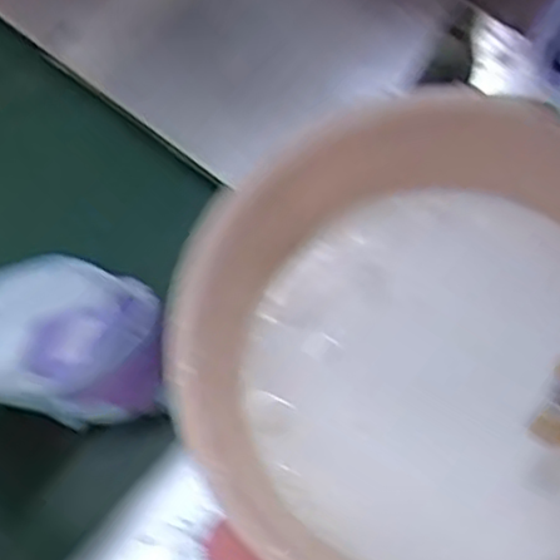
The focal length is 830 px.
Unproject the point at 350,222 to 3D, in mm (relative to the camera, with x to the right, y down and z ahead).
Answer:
(48, -39, 568)

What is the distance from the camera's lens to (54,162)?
71.3 centimetres

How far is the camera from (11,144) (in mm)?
721

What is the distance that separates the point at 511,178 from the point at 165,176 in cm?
29.8

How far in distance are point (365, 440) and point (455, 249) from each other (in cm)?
14.2

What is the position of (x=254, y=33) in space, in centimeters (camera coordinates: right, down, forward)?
(-2.0, -19.9, 68.8)

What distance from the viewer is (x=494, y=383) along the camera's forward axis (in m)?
0.529

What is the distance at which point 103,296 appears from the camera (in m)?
0.613

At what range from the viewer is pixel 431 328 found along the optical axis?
543 mm

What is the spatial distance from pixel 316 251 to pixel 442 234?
86mm

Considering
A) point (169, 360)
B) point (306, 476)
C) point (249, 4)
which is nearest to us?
point (169, 360)

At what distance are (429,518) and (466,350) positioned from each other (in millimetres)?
111

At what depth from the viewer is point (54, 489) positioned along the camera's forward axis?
58.2 centimetres

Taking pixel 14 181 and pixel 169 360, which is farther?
pixel 14 181

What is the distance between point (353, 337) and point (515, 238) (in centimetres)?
12.7

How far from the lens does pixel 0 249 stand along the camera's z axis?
70.8cm

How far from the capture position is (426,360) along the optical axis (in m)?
0.536

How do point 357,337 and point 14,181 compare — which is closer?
point 357,337

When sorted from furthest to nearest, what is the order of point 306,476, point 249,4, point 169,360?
1. point 249,4
2. point 306,476
3. point 169,360

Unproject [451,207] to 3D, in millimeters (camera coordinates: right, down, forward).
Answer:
(116, -48, 560)

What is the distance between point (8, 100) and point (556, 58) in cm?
45.7

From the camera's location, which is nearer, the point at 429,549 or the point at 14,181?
the point at 429,549

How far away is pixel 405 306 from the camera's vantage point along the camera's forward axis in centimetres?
54.7
